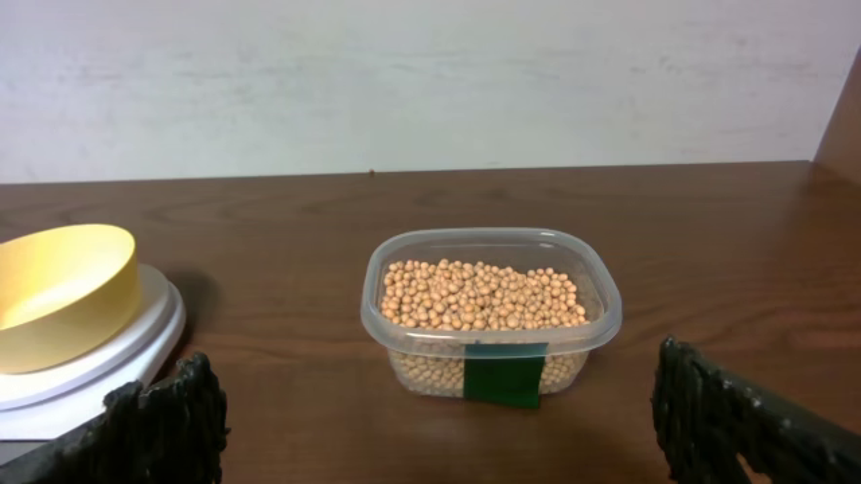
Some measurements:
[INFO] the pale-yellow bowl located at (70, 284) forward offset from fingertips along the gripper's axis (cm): 21
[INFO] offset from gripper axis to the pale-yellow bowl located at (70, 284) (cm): 27 left, 10 down
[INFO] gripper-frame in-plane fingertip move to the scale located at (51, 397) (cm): 23 left, 13 down
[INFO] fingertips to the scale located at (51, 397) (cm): 30
